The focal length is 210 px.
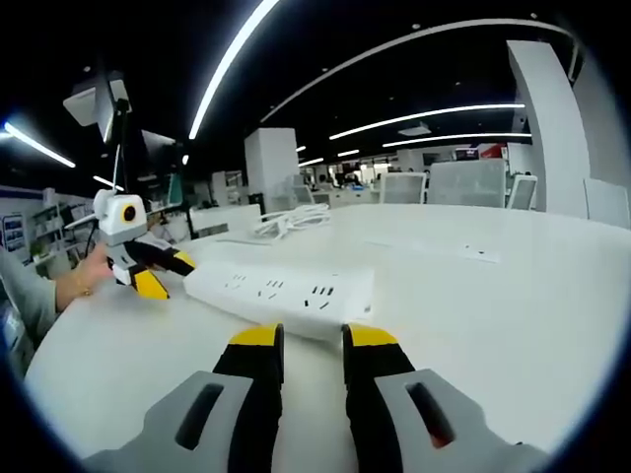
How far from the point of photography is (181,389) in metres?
0.045

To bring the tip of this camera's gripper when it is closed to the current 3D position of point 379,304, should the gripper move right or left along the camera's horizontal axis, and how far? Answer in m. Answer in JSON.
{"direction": "right", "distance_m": 0.047}

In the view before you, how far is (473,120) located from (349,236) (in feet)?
16.424

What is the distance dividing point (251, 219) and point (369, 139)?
3757mm

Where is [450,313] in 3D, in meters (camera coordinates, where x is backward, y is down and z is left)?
(-0.138, 0.065, -0.113)

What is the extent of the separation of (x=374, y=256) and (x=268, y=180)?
4.582 meters

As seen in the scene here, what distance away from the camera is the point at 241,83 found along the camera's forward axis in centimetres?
259.2

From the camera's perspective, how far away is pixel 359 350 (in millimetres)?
80

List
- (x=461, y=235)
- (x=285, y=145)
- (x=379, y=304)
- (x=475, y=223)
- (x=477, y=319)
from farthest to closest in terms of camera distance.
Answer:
(x=285, y=145)
(x=475, y=223)
(x=461, y=235)
(x=379, y=304)
(x=477, y=319)

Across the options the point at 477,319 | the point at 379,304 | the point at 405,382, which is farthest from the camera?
the point at 379,304

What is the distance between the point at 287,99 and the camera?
337.8 cm

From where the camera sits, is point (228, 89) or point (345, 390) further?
point (228, 89)

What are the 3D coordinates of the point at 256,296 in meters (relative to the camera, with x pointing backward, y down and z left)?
(-0.171, 0.053, 0.050)

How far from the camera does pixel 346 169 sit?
4881 millimetres

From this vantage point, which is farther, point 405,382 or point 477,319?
point 477,319

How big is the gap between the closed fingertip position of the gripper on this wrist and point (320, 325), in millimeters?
13

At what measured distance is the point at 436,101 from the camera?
3.094m

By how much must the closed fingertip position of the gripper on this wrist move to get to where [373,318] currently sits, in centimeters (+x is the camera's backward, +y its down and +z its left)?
(-2.8, 1.2, -3.6)

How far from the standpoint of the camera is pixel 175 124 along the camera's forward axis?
3212 mm

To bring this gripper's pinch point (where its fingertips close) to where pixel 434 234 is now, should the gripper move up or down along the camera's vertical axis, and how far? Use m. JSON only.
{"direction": "up", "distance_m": 0.058}

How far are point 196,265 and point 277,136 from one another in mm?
4996

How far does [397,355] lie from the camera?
7.3 centimetres

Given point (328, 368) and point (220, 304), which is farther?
point (220, 304)

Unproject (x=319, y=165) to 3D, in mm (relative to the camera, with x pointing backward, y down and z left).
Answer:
(-5134, -1800, -144)

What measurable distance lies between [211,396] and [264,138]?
16.779 ft

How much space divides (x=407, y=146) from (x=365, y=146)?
104.8cm

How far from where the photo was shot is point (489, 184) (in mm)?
651
